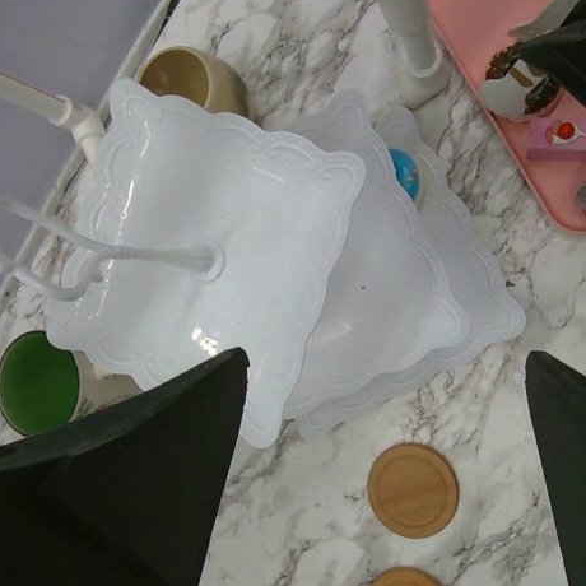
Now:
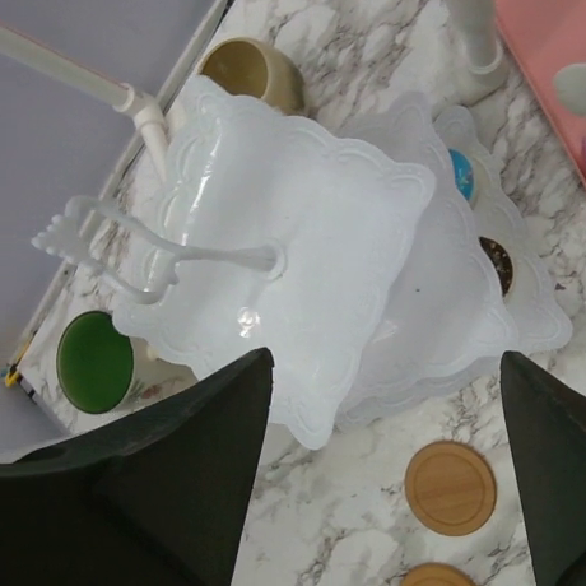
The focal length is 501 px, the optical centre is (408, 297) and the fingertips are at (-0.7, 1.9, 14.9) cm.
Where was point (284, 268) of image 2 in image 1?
[222, 267]
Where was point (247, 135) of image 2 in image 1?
[177, 136]
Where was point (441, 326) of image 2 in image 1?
[390, 322]
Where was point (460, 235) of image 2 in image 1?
[405, 229]
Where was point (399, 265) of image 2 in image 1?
[336, 254]
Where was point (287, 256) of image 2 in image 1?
[225, 255]
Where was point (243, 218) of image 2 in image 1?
[178, 219]
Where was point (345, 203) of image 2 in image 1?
[275, 198]
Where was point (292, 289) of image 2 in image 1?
[232, 288]
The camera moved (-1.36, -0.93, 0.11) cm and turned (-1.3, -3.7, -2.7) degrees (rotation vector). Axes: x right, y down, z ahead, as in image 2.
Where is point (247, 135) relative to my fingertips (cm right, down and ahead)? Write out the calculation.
In image 1: (177, 136)
Lens distortion: small
Without the rotation = (177, 136) rotated by (1.3, 3.7, 2.7) degrees = (221, 118)
Shift in x = 221 - 247 = -26 px
Pixels from centre = 221 - 408 = -187 px
Depth = (focal length × move right - pixels from centre × move ahead) / shift = (501 × (-1.36) - (-187) × 0.11) / (-26) = (-681.36 - (-20.57)) / (-26) = -660.79 / (-26) = 25.4 cm
Right of the camera = (x - centre x) × depth / focal length = (247 - 408) × 25.4 / 501 = -8.2 cm
Down from the camera = (y - centre y) × depth / focal length = (135 - 297) × 25.4 / 501 = -8.2 cm
Offset = (right, down, depth) - fingertips = (-8.2, -8.2, 25.4) - (-0.7, 1.9, 14.9) = (-7.5, -10.1, 10.5) cm
Is that point where the fingertips would close? no
